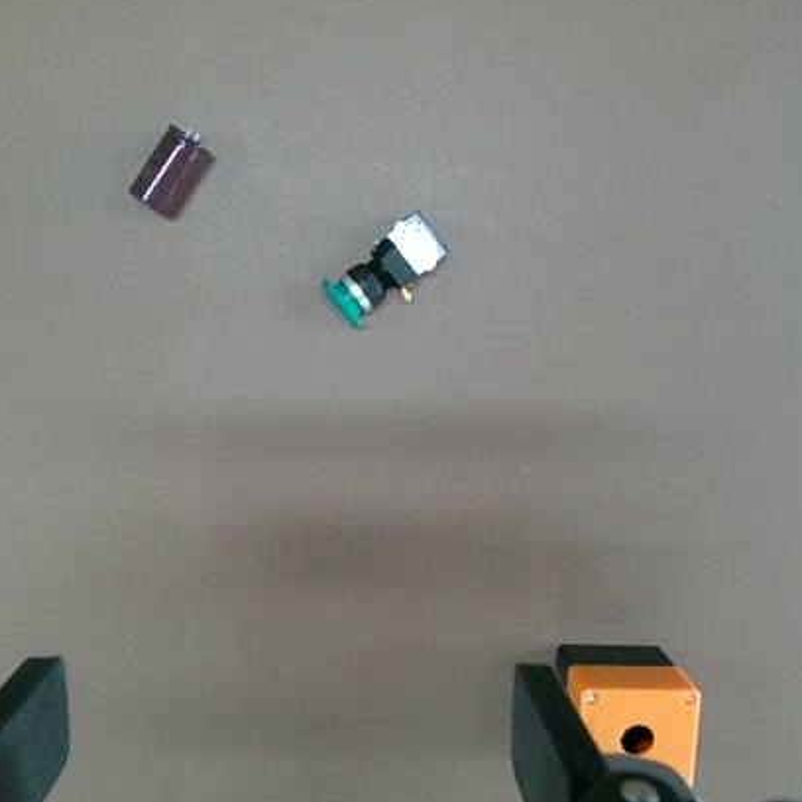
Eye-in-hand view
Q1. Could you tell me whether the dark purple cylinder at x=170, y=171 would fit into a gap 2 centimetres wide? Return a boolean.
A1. False

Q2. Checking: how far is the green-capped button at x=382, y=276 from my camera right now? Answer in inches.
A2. 19.3 inches.

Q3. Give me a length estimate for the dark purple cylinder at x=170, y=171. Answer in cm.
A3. 5.3 centimetres.

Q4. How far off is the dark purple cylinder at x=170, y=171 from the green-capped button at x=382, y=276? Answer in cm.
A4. 14.9 centimetres.

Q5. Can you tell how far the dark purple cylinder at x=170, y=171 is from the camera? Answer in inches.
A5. 18.8 inches.

